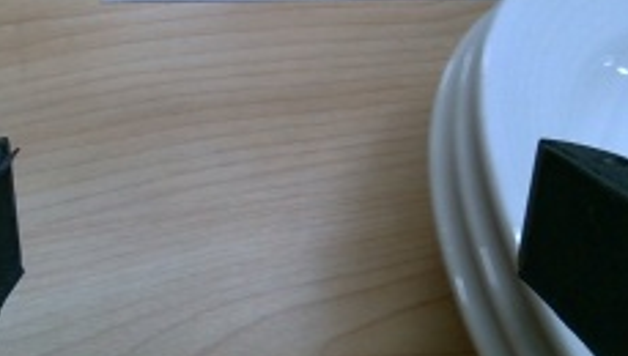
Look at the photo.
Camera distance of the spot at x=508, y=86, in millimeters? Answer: 147
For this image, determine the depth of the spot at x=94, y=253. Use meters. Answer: 0.145
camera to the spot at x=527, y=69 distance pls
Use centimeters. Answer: 15.4
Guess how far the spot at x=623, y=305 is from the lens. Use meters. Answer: 0.083
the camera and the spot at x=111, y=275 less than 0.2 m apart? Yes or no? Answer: Yes.
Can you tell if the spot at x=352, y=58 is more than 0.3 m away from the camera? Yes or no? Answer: No.
